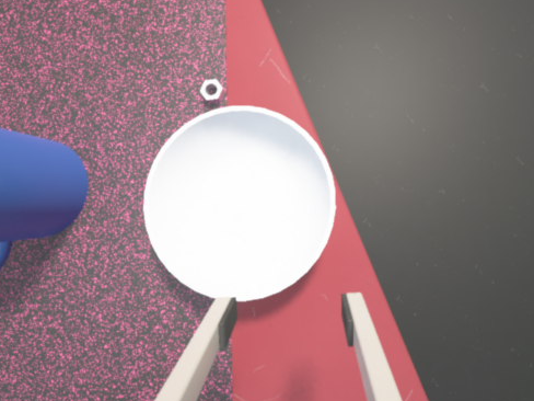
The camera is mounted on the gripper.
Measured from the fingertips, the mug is 19.5 cm away.
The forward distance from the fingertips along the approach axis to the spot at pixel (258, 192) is 11.2 cm.
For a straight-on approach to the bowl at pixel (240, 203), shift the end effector 4.5 cm left and 2.8 cm up.
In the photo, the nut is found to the left of the gripper.
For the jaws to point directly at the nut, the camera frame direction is up.
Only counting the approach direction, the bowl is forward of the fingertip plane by 11.1 cm.
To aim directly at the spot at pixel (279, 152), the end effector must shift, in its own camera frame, up.
